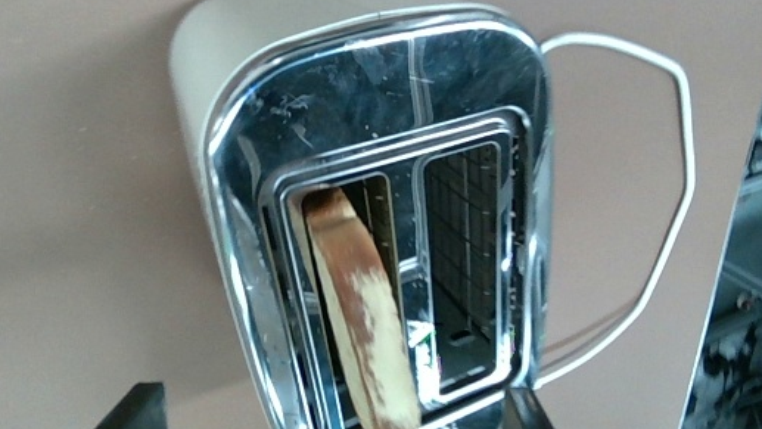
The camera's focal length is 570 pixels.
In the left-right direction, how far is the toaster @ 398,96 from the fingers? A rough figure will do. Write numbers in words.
Right by nineteen millimetres

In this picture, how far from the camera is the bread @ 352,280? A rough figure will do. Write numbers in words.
One hundred ninety-seven millimetres

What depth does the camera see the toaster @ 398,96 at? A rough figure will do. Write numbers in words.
Two hundred fourteen millimetres

